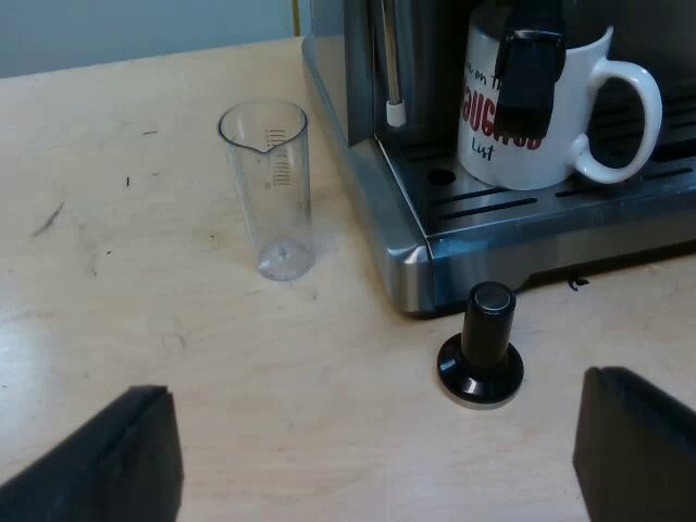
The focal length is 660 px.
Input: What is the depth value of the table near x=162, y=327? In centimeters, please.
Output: 41.9 centimeters
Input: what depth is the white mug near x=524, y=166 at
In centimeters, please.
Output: 40.4 centimeters
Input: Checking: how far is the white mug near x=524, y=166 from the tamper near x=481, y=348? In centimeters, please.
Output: 12.1 centimeters
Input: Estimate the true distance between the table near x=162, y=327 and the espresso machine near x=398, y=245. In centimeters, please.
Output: 15.9 centimeters
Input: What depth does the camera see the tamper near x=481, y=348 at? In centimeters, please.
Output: 35.7 centimeters
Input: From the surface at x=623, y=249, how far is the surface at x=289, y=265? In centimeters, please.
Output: 21.4 centimeters
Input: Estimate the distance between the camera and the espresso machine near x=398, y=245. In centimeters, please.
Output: 39.3 centimeters
